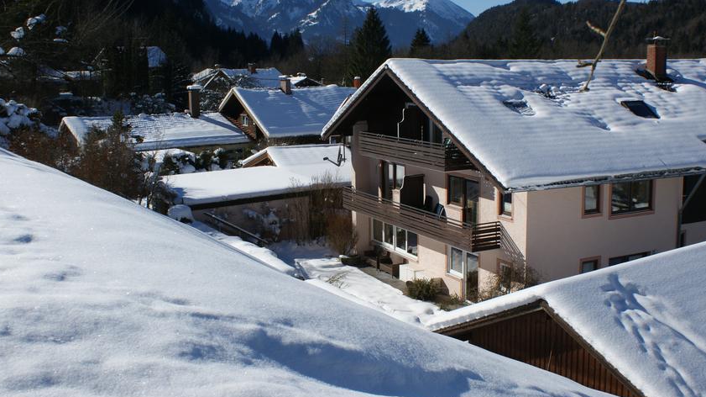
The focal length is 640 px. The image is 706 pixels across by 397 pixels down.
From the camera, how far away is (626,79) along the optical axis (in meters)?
21.5

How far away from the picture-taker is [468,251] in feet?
56.5

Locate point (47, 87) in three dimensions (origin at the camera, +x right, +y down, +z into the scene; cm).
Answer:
(-2238, -811, 4773)

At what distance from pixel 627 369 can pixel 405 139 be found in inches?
539

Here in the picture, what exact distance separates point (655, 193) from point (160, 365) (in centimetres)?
1749

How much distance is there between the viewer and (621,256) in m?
17.5

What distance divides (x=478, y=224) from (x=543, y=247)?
1.96m

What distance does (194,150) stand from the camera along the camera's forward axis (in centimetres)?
3958

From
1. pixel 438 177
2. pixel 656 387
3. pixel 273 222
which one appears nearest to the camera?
pixel 656 387

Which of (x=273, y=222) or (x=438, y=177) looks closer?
(x=438, y=177)

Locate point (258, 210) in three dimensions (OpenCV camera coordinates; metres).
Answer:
(-3.76, 0.48, 25.65)

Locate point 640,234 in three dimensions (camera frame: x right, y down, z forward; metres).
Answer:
(8.03, 1.00, 17.63)

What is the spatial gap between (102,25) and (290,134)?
2863 cm

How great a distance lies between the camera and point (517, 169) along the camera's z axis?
50.6ft

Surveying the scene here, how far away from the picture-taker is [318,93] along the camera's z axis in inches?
1808

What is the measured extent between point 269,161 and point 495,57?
50.6 m

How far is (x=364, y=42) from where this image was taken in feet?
207

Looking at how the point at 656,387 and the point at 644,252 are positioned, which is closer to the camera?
the point at 656,387

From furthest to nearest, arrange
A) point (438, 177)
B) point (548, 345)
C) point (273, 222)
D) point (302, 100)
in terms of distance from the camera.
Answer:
1. point (302, 100)
2. point (273, 222)
3. point (438, 177)
4. point (548, 345)

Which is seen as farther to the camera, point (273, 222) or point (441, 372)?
point (273, 222)

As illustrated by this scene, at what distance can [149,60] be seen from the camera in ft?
222

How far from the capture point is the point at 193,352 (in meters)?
3.23

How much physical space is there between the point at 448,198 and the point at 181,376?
17.3 m
